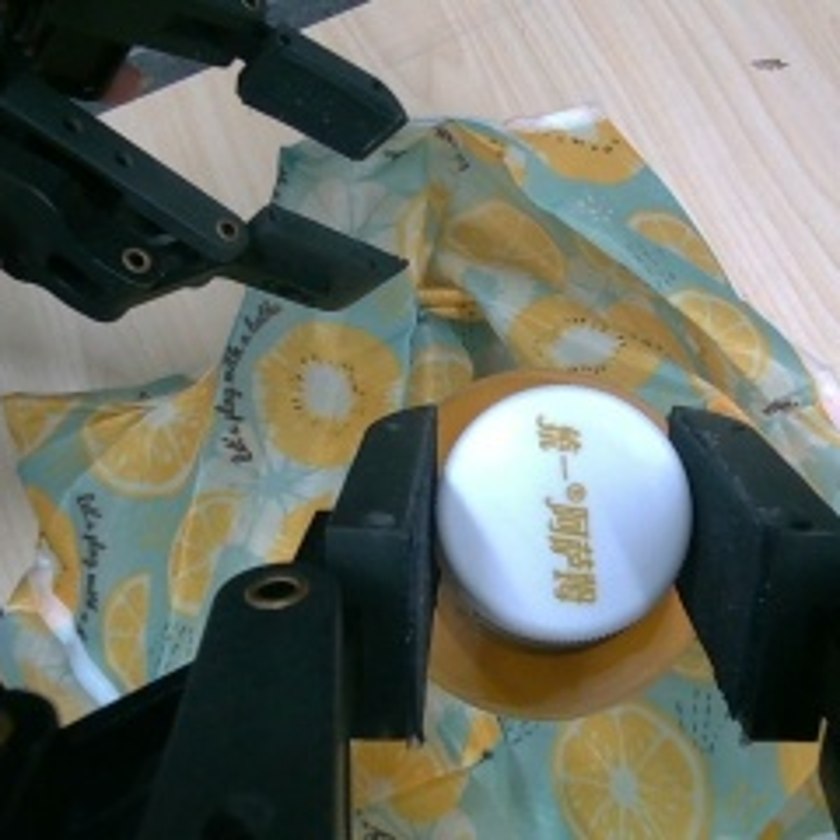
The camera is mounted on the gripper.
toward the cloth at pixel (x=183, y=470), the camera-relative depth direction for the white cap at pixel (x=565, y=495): farther
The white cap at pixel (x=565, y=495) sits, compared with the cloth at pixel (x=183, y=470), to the right in the photo.
